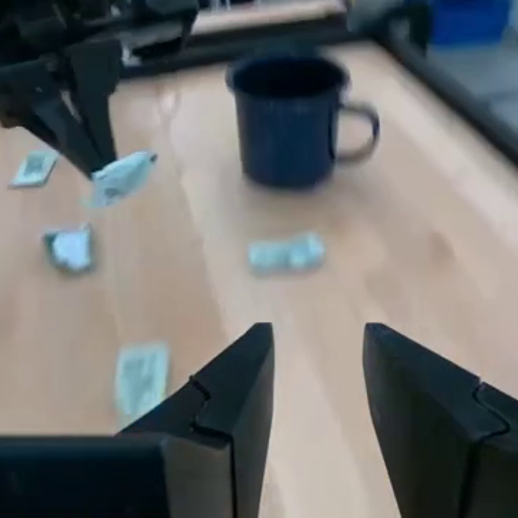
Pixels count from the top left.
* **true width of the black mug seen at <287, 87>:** 10.9 centimetres.
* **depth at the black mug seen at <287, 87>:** 42.5 centimetres.
